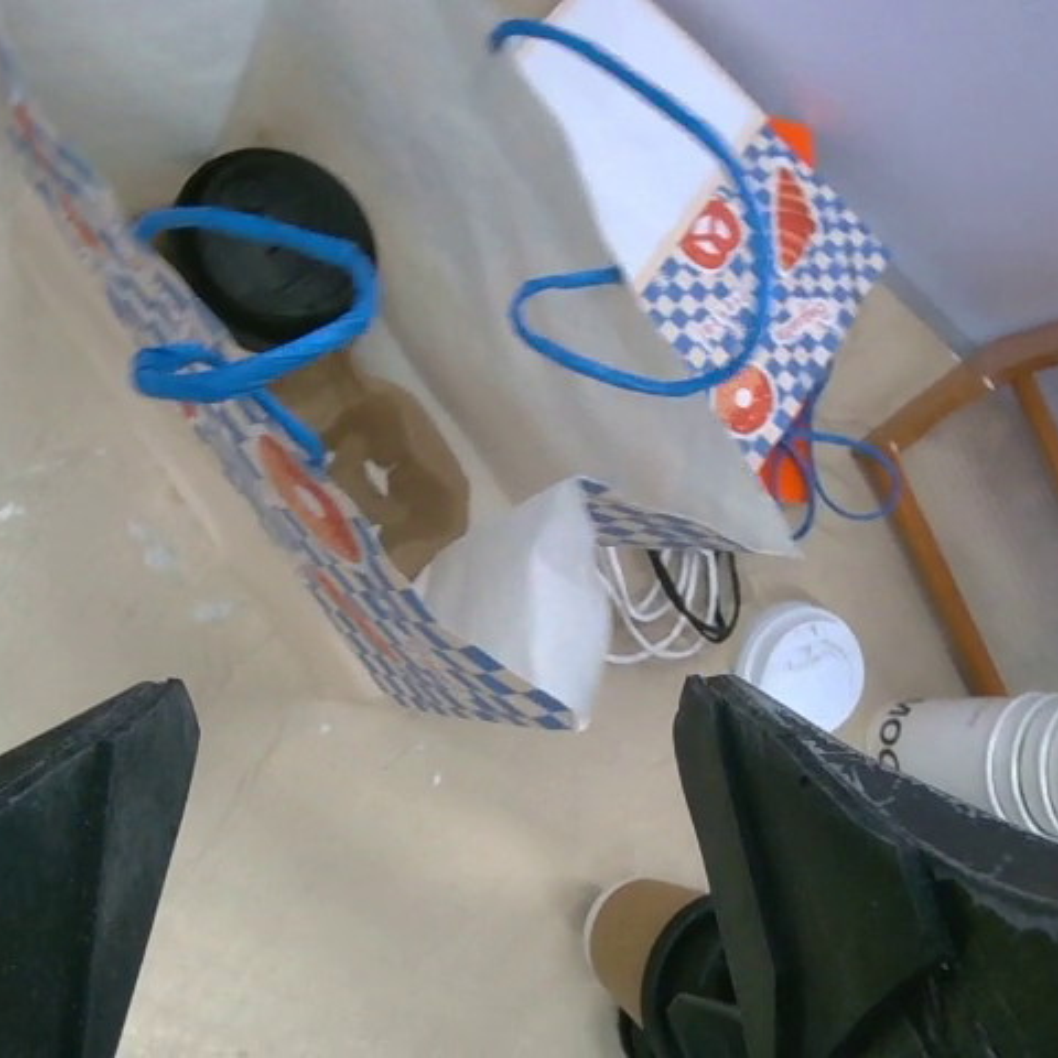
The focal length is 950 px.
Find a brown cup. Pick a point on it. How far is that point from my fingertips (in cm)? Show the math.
Where the fingertips would meet: pixel (440, 698), depth ≈ 14.8 cm
Brown cup: pixel (635, 909), depth ≈ 48.7 cm
Forward = object depth - fingertip depth = 48.7 - 14.8 = 33.9 cm
Right of the fingertips ≈ 8.3 cm
Down from the fingertips ≈ 16.6 cm
Straight-line distance = √(forward² + right² + down²) = √(33.9² + 8.3² + 16.6²) = 38.6 cm
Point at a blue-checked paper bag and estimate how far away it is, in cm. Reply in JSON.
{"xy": [342, 111], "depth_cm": 38.6}
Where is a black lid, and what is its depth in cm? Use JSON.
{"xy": [272, 292], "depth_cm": 39.3}
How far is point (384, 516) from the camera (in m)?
0.53
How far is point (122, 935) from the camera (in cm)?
11.9
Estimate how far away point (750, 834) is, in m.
0.12
